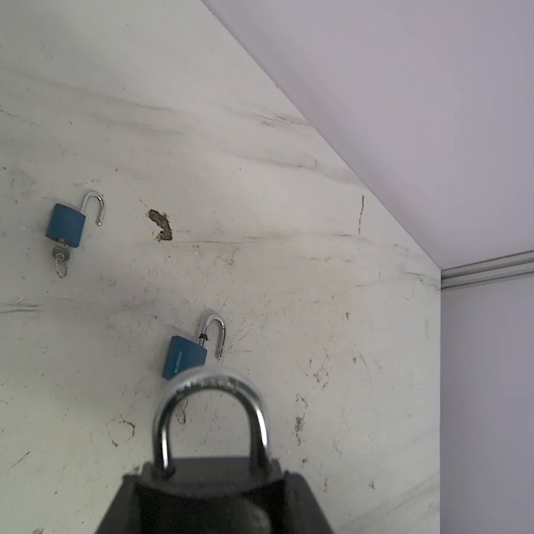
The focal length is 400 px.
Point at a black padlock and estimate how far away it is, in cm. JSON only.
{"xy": [211, 499], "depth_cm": 8.0}
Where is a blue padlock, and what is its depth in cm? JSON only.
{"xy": [65, 227], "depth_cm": 30.4}
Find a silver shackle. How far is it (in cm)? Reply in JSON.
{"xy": [204, 378], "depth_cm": 8.6}
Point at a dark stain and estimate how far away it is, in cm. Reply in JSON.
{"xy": [156, 217], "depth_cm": 37.2}
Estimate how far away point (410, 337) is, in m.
0.651
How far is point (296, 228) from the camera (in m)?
0.507
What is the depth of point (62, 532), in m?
0.271
